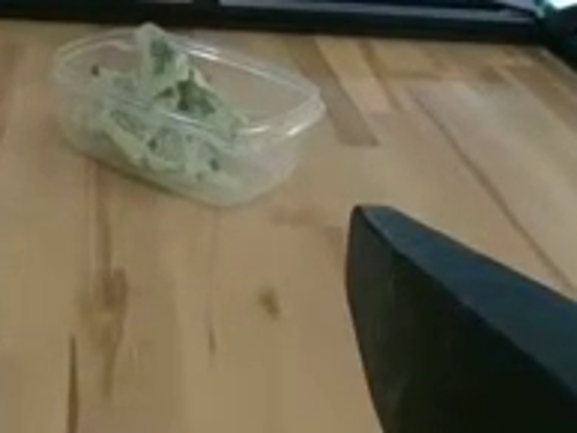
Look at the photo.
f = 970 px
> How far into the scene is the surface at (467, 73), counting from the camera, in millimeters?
Roughly 722 mm
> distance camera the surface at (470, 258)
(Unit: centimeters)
Roughly 9.8 cm
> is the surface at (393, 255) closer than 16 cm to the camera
Yes
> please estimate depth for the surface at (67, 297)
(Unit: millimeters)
Roughly 409 mm
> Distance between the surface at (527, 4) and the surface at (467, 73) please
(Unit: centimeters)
Roughly 14.3 cm
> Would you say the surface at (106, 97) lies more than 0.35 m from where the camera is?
Yes
